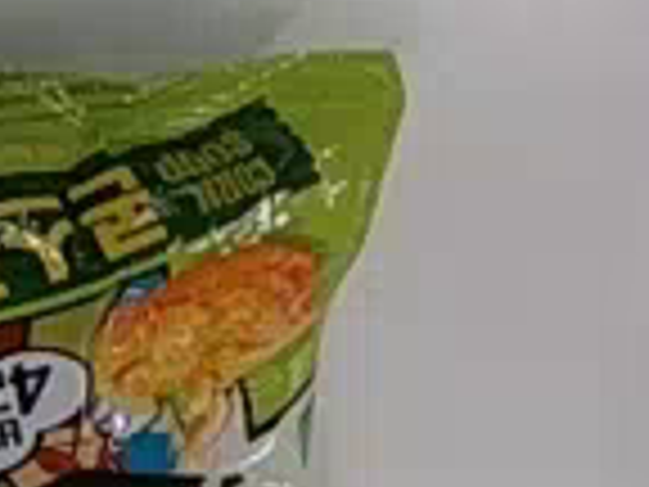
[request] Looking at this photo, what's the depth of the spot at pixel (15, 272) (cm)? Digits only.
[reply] 23.7
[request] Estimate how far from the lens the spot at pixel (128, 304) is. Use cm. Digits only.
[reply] 24.9
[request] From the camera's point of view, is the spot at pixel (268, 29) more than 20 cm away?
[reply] Yes
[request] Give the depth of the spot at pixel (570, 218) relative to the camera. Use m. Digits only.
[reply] 0.424
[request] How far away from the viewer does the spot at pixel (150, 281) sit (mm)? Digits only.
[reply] 250
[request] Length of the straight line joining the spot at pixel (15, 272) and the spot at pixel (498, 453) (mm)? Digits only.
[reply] 290
